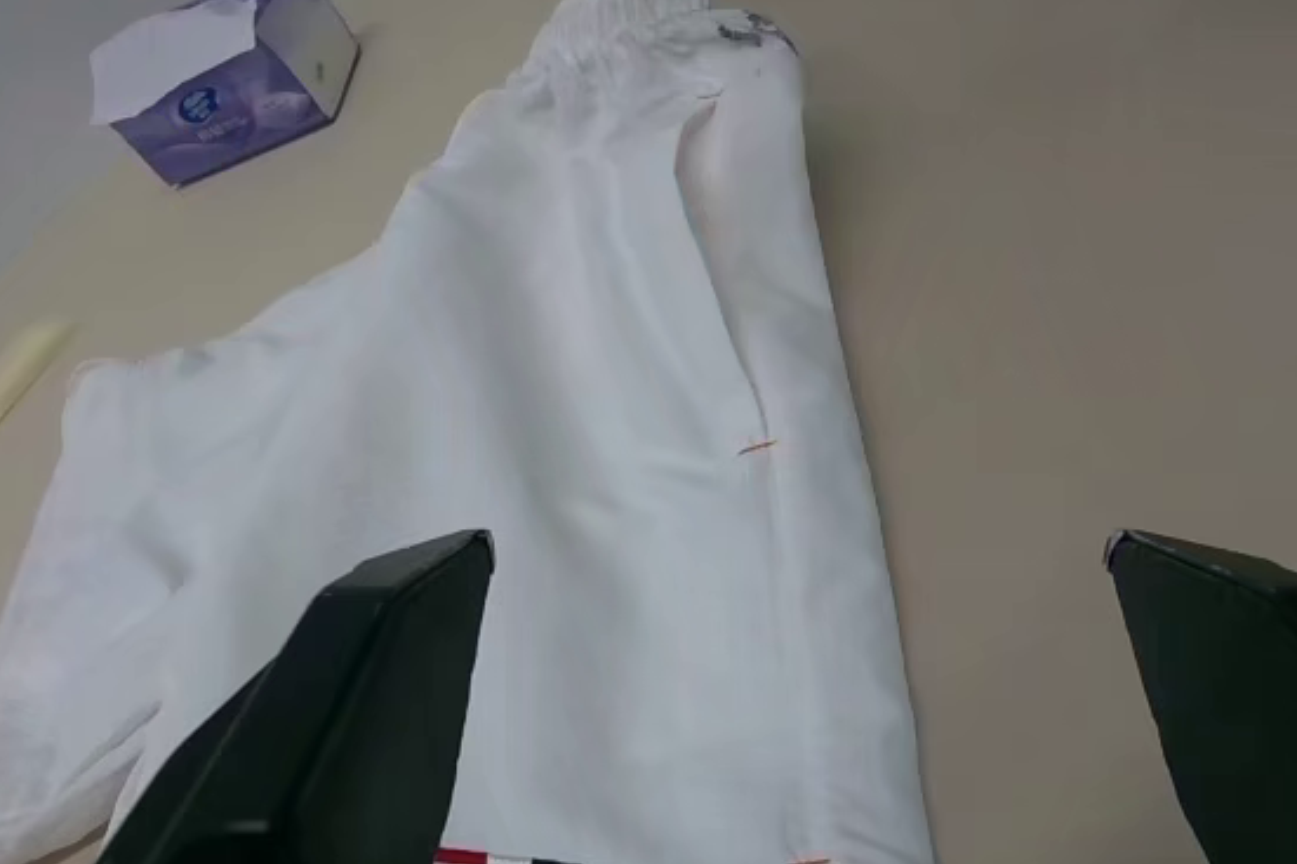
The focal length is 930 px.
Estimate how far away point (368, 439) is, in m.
0.283
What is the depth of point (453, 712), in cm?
9.1
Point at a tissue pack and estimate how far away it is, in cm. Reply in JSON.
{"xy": [227, 76], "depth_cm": 48.1}
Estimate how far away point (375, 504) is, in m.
0.268
